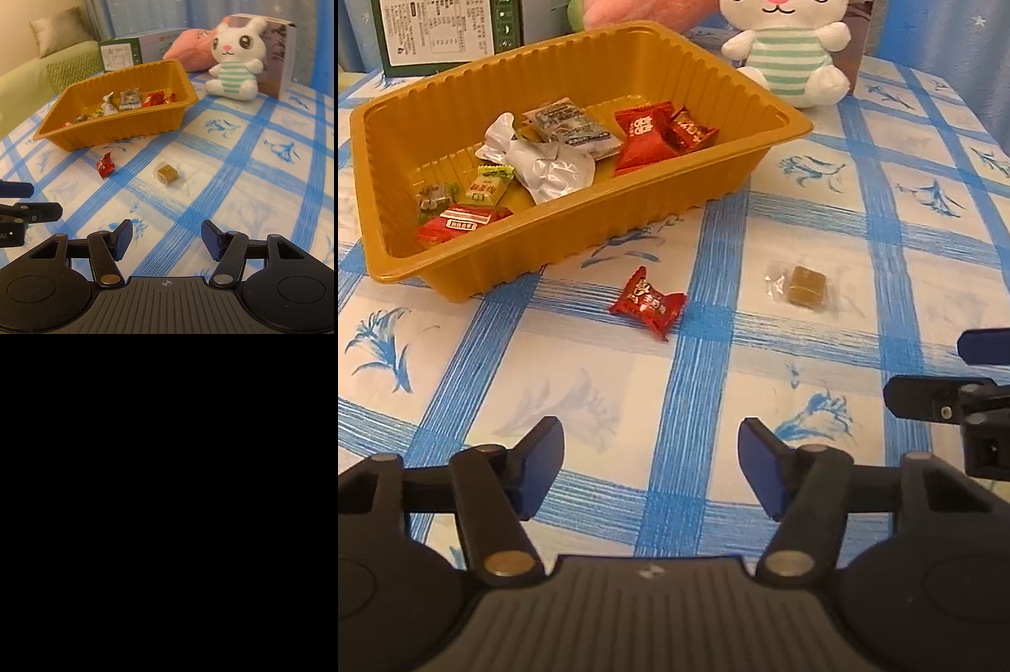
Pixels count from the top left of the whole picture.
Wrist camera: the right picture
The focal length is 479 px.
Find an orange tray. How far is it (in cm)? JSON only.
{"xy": [794, 123], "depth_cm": 28.0}
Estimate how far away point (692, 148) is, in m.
0.34
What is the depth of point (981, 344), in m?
0.20
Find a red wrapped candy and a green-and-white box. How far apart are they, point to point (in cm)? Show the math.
Red wrapped candy: pixel (649, 303), depth ≈ 24.9 cm
Green-and-white box: pixel (471, 7), depth ≈ 41.0 cm
Offset in the image plane ≈ 37.2 cm
Depth offset = 41.0 − 24.9 = 16.1 cm
Distance = √(offset in the image plane² + depth offset²) = √(37.2² + 16.1²) = 40.5 cm
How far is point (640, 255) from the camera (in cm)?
29.5
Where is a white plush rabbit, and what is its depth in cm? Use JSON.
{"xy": [785, 14], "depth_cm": 35.9}
